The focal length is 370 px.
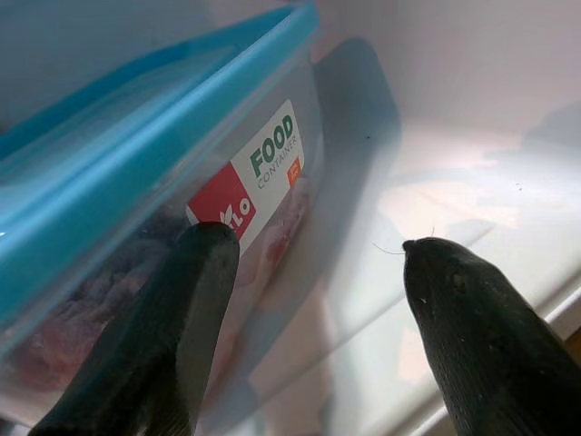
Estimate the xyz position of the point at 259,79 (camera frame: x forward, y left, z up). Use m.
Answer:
(0.118, 0.010, 0.043)

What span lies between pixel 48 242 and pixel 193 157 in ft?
0.13

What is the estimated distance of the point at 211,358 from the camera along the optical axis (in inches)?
3.11

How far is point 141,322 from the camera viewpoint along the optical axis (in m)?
0.06

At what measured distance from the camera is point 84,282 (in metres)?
0.08

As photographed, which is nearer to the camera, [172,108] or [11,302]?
[11,302]

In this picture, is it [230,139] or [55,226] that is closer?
[55,226]

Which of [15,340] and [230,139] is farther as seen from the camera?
[230,139]

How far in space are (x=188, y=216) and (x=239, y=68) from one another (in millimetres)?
46

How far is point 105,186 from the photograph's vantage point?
0.08 meters

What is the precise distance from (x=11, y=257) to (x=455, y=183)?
0.602 ft

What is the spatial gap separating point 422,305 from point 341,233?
110 mm

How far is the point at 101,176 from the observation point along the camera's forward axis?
7.8 centimetres

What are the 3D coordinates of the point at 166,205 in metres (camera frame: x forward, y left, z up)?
(0.095, 0.032, 0.002)

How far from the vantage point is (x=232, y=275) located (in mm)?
101

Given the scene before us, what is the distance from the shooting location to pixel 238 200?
13.1cm

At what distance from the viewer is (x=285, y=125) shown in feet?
0.49
